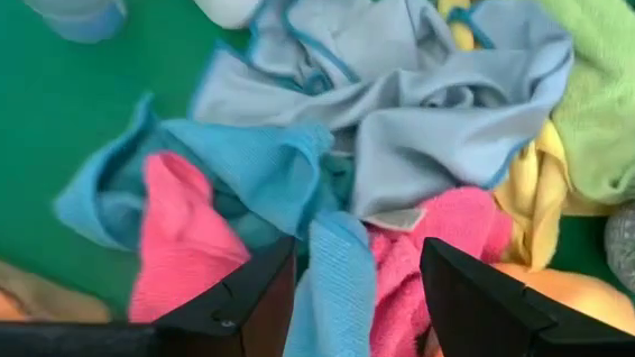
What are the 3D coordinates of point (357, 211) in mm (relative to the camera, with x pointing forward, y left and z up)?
(229, -25, -21)

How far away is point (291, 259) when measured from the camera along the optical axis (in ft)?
0.302

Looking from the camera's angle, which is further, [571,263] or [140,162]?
[571,263]

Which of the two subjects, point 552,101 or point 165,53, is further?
point 165,53

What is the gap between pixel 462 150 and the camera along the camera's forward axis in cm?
22.3

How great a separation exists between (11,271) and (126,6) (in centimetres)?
20.2

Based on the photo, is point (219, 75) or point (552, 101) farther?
point (219, 75)

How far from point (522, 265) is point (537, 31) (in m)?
0.174

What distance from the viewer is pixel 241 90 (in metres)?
0.269

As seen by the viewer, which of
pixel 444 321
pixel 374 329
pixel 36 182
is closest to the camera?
pixel 444 321

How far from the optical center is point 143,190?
0.223 meters

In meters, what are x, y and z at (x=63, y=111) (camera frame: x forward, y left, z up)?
(0.252, 0.178, 0.047)

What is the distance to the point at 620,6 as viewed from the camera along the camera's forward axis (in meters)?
0.280

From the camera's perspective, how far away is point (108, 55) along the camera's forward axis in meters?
0.267

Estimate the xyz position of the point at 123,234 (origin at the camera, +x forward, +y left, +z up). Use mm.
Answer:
(216, 117, -34)

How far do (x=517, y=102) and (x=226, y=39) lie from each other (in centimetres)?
21.6

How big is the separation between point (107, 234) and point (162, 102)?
108mm

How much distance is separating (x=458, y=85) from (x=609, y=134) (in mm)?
137

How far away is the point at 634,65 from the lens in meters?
0.258

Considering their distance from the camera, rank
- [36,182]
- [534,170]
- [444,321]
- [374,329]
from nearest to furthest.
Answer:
1. [444,321]
2. [374,329]
3. [36,182]
4. [534,170]

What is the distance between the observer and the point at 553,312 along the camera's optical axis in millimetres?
62

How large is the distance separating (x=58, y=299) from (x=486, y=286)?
24.3cm

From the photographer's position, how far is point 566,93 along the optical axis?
263 mm
